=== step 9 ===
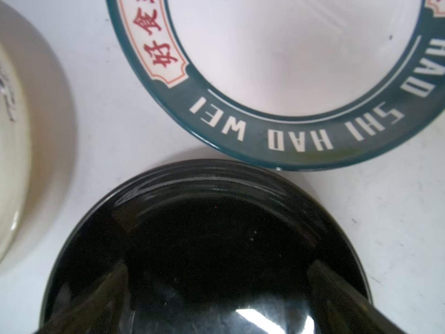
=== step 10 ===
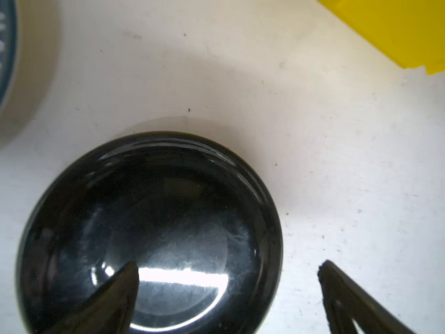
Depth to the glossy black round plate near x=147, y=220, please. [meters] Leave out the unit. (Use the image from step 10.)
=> 0.123
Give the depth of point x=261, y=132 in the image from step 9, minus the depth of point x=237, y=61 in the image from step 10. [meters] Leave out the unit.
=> -0.040
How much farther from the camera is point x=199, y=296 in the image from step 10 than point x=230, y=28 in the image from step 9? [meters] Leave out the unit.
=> 0.042
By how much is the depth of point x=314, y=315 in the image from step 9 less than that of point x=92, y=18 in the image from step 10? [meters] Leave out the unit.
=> 0.020
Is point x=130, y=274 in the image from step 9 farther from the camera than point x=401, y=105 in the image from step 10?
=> no
